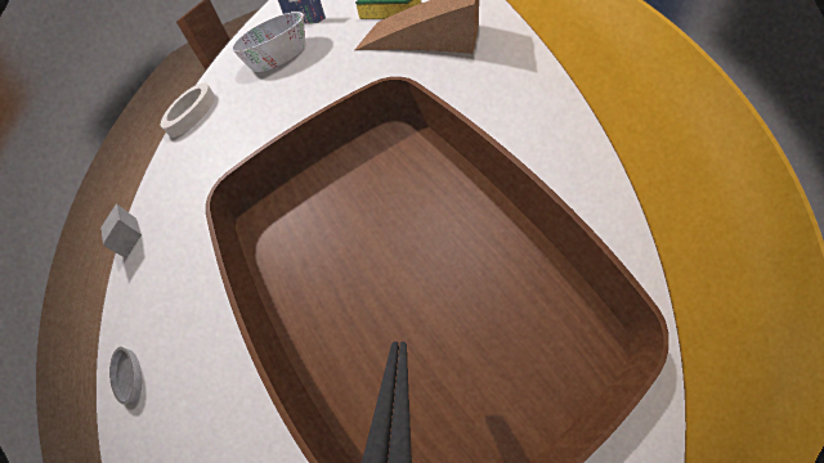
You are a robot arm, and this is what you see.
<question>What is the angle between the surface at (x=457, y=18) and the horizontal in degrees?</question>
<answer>90</answer>
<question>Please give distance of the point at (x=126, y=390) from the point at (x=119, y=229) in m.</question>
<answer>0.187</answer>
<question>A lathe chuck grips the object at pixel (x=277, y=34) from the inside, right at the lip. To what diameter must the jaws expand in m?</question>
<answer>0.124</answer>
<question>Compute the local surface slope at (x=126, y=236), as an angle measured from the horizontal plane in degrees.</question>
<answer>90</answer>
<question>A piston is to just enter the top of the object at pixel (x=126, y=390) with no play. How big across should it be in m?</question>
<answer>0.057</answer>
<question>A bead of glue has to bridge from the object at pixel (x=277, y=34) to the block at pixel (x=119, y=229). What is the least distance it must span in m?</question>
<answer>0.279</answer>
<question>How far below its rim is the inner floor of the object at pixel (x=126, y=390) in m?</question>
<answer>0.009</answer>
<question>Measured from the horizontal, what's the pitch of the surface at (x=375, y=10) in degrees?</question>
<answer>90</answer>
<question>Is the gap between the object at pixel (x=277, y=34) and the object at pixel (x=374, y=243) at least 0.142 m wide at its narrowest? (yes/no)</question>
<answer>Yes.</answer>
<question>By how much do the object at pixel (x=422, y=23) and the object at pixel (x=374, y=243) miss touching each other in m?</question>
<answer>0.132</answer>
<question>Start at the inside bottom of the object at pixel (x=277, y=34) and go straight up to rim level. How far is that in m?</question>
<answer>0.051</answer>
